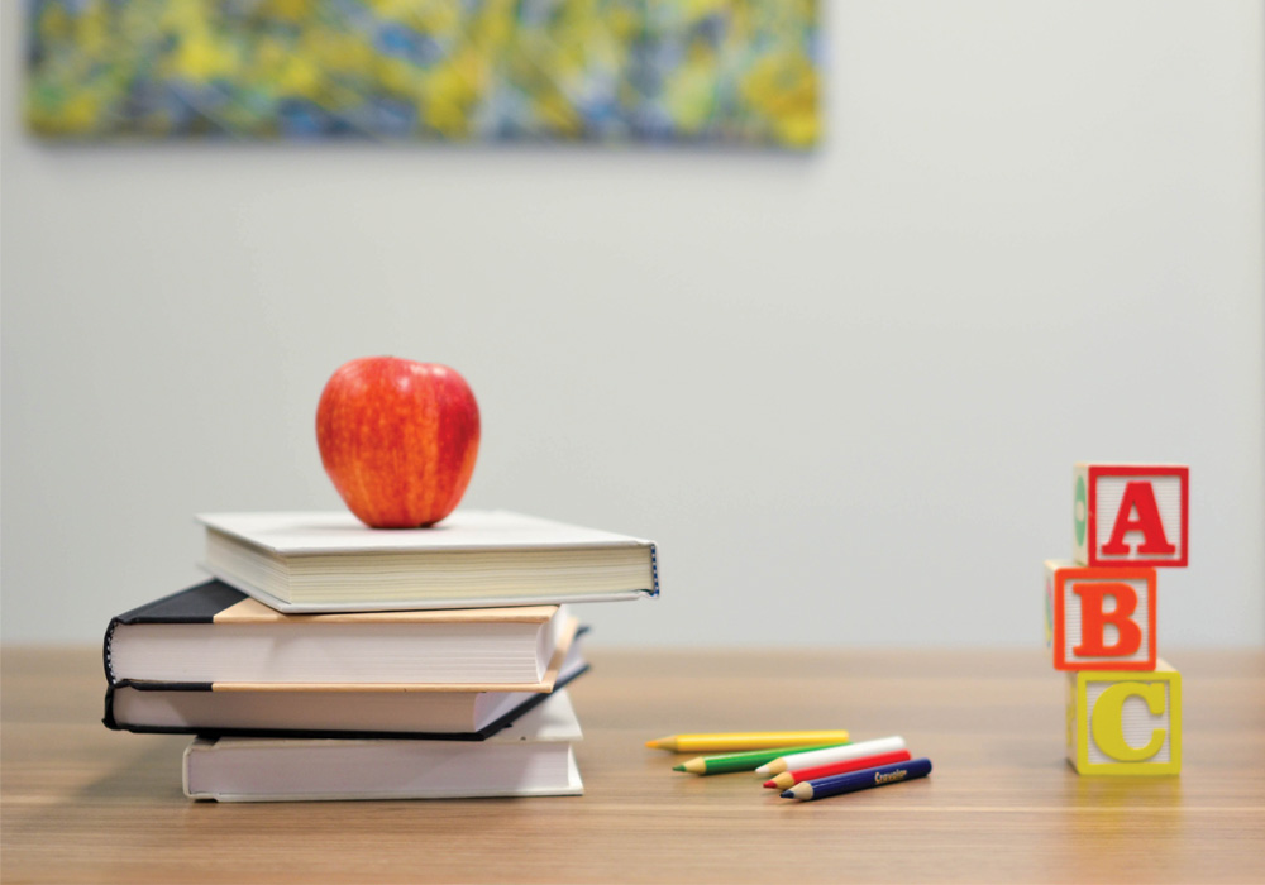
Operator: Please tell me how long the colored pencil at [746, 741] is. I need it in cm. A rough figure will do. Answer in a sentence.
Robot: The span of the colored pencil at [746, 741] along its longest direction is 9 centimetres.
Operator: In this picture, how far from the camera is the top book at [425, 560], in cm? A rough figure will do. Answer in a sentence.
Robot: The top book at [425, 560] lies at roughly 64 centimetres from the camera.
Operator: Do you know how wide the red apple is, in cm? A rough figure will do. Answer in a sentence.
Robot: The true width of the red apple is 8 centimetres.
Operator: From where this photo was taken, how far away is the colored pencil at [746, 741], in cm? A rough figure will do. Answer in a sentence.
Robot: The colored pencil at [746, 741] has a depth from the camera of 70 centimetres.
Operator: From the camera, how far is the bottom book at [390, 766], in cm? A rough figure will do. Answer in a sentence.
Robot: The camera sees the bottom book at [390, 766] at a depth of 64 centimetres.
